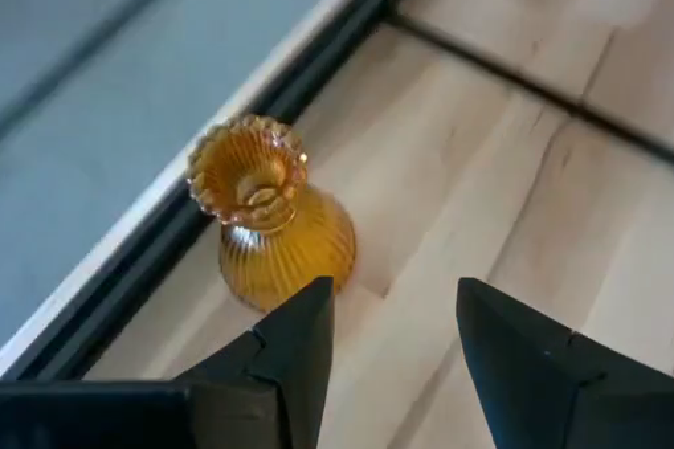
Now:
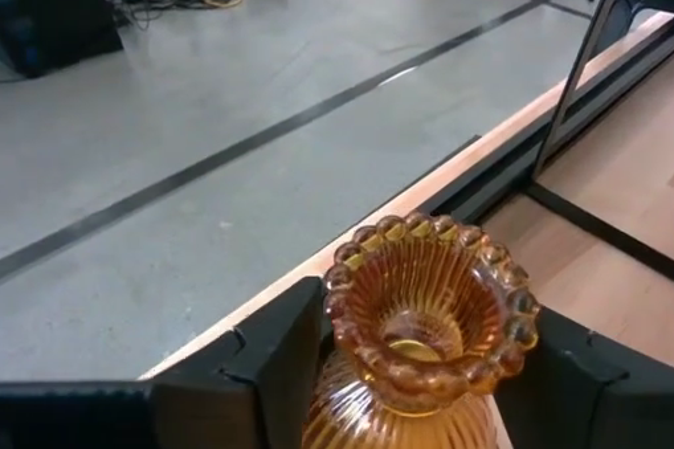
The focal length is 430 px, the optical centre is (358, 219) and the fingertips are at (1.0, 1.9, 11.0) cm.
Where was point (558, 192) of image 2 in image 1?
[414, 15]
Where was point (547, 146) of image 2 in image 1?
out of view
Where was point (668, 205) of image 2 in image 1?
[499, 8]
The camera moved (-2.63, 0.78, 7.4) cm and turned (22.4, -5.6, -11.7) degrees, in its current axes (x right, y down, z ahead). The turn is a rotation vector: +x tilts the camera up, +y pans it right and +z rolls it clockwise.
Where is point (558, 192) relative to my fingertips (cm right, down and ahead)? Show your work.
Match in image 1: (414, 15)
Lens distortion: small
Without the rotation = (414, 15) rotated by (-22.4, 5.6, 11.7) degrees = (472, 212)
Parallax in x = 472 − 558 = -86 px
Pixels from centre = 472 − 358 = 114 px
Depth = (focal length × move right − pixels from centre × move ahead) ÷ parallax = (430 × (-2.63) − 114 × 7.4) ÷ (-86) = (-1130.9 − 843.6) ÷ (-86) = -1974.5 ÷ (-86) = 23.0 cm
Right of the camera = (x − centre x) × depth ÷ focal length = (558 − 358) × 23.0 ÷ 430 = 10.7 cm
Down from the camera = (y − centre y) × depth ÷ focal length = (192 − 219) × 23.0 ÷ 430 = -1.4 cm
Offset = (right, down, depth) − fingertips = (10.7, -1.4, 23.0) − (1.0, 1.9, 11.0) = (9.7, -3.3, 12.0) cm
Between the fingers? no
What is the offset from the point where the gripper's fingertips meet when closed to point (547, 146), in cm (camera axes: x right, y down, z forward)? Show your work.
Match in image 1: out of view, so can't triangulate
Depth by eye ≈ 21.4 cm
Right of the camera = (x − centre x) × depth ÷ focal length = (547 − 358) × 21.4 ÷ 430 = 9.4 cm
Down from the camera = (y − centre y) × depth ÷ focal length = (146 − 219) × 21.4 ÷ 430 = -3.6 cm
Offset = (right, down, depth) − fingertips = (9.4, -3.6, 21.4) − (1.0, 1.9, 11.0) = (8.4, -5.5, 10.4) cm
Between the fingers? no
